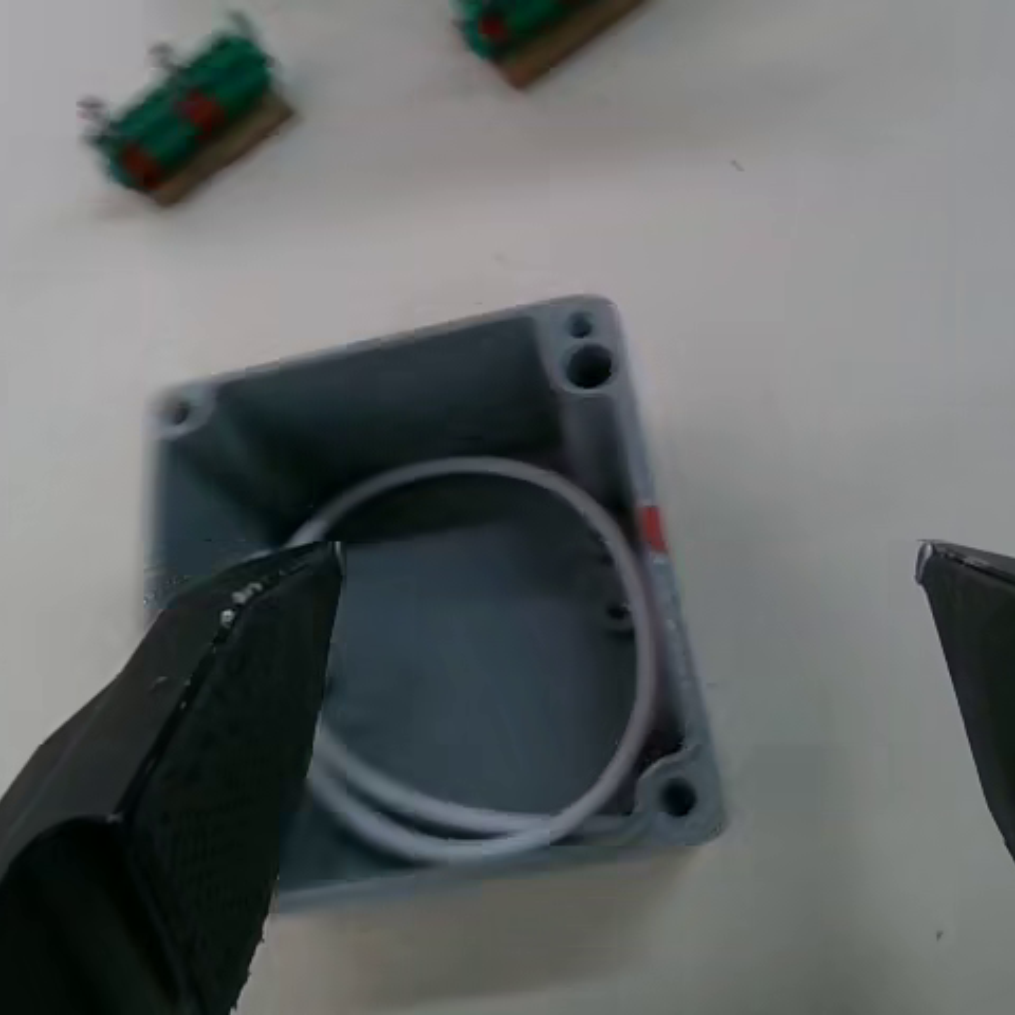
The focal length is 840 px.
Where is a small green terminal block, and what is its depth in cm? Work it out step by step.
Pixel: (214, 104)
Endpoints: (105, 167), (265, 53)
Size in the image = sqrt((265 - 105)^2 + (167 - 53)^2) = 196 px
Physical size: about 4.8 cm
Depth = focal length * physical size / size in the image = 840 * 4.8 / 196 = 20.6 cm
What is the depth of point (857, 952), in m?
0.100
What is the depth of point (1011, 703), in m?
0.083
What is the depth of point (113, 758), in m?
0.059
